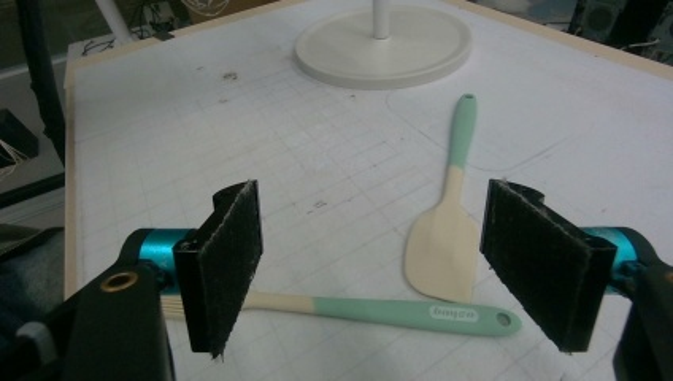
(1) Which side should I shove the teal handle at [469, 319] from, left or right, so it slides out of the frame across the closer side edge?
Solution: Left
(2) If an object at the centre and the teal handle were listed from right to left, would the teal handle be listed after or before the centre object?
Solution: Before
